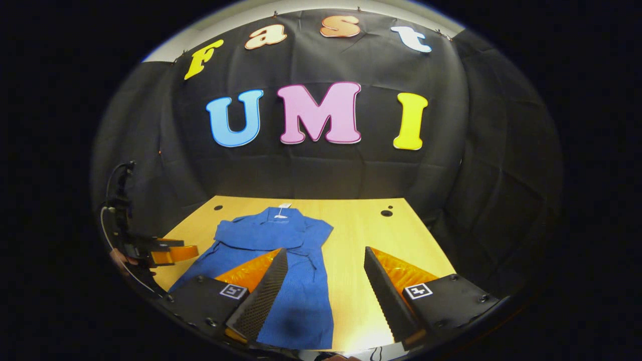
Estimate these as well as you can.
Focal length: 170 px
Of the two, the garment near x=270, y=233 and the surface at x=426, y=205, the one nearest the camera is the garment near x=270, y=233.
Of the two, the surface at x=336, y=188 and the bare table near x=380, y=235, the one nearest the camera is the bare table near x=380, y=235.
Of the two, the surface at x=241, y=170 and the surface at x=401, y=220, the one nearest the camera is the surface at x=401, y=220.
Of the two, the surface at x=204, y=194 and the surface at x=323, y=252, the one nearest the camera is the surface at x=323, y=252.
